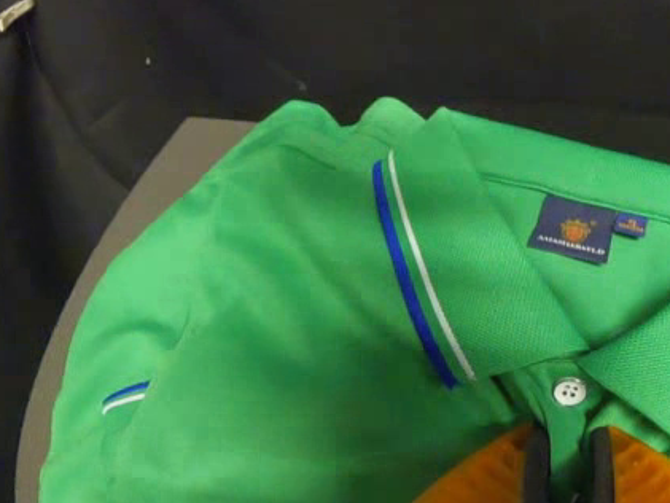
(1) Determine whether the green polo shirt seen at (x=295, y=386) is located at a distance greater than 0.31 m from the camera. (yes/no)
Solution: no
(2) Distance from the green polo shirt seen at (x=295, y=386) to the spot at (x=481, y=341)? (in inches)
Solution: around 2.5 in
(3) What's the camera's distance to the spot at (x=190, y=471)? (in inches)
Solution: around 6.3 in
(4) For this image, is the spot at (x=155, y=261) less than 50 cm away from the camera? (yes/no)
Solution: yes
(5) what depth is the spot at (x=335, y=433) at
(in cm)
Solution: around 15.4 cm
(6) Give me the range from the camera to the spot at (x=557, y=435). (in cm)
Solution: around 12.7 cm
